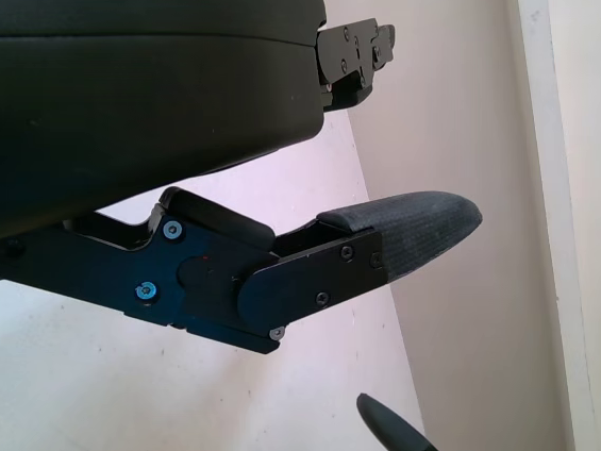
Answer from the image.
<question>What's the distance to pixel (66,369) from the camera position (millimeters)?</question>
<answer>Estimated at 192 mm.</answer>
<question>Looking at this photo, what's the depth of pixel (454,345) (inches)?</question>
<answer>About 28.8 in.</answer>
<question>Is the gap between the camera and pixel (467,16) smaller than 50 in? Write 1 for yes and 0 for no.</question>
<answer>1</answer>
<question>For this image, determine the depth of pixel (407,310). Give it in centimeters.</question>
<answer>About 73.4 cm from the camera.</answer>
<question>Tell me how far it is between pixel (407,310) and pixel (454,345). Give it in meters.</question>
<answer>~0.101 m</answer>
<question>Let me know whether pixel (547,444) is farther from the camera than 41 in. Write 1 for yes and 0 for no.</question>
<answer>0</answer>
